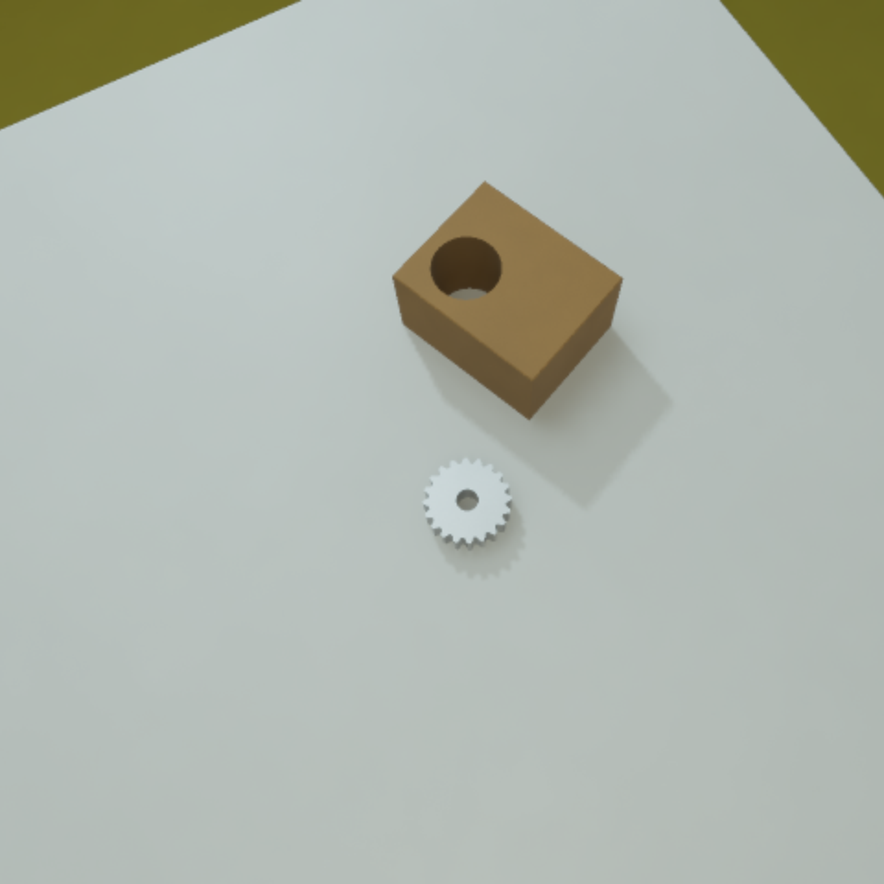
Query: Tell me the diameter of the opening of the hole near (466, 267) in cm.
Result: 2.7
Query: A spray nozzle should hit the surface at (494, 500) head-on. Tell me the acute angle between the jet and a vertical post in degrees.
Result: 1
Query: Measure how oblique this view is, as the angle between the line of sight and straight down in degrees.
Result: 20
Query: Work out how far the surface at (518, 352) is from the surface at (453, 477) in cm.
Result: 5.4
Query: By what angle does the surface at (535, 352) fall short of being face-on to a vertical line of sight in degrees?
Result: 0
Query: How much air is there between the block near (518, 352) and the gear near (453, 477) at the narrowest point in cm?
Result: 2.7
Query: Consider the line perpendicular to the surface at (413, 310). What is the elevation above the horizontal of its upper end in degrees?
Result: 0
